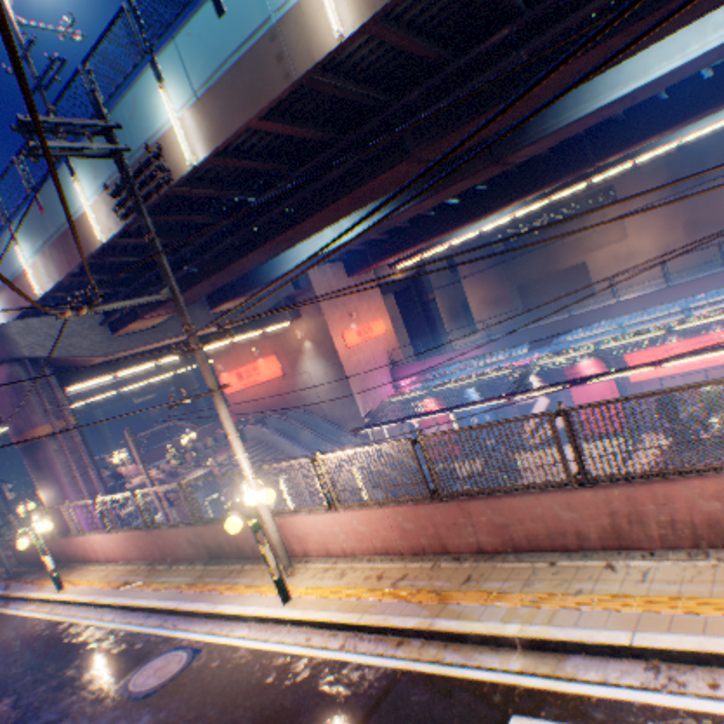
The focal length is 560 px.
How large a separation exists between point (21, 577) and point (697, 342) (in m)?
31.1

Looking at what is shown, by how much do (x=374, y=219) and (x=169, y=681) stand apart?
1721 centimetres

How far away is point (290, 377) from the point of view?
125 ft

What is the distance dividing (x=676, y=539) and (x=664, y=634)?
69.7 inches

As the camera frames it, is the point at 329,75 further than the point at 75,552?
No

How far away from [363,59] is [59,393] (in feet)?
58.6

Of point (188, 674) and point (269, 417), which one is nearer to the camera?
point (188, 674)

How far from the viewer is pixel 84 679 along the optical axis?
10.4 m

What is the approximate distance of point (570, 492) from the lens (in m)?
7.88

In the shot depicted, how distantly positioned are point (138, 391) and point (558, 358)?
55.6 m

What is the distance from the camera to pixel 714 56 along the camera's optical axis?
15.5 meters

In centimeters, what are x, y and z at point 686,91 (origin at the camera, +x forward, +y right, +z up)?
(2440, 1382, 1135)

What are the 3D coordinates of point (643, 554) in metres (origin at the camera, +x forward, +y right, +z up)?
(7.34, 3.88, -2.68)

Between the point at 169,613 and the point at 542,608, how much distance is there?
879 centimetres

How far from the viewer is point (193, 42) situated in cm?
1306

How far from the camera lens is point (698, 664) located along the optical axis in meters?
5.38

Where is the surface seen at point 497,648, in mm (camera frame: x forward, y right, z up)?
(6823, 1753, -3725)

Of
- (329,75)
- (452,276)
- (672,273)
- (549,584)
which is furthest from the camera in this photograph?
(452,276)

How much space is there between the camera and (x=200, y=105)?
44.2ft

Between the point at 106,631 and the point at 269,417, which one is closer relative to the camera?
the point at 106,631

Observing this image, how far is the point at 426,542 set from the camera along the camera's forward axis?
9.73 m

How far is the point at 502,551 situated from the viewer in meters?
8.81

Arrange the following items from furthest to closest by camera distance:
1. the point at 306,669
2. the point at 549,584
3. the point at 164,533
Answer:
the point at 164,533 → the point at 306,669 → the point at 549,584
